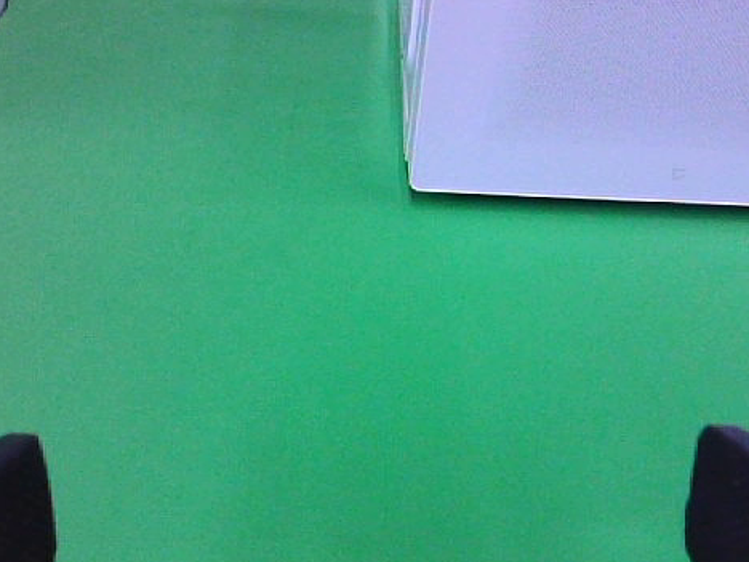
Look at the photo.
gripper line to the white microwave at (650, 61), vertical (wrist cam)	Up 3 centimetres
sideways alignment to the white microwave at (650, 61)	Right 16 centimetres
remaining stroke from the jaw tips to the white microwave at (650, 61)	37 centimetres
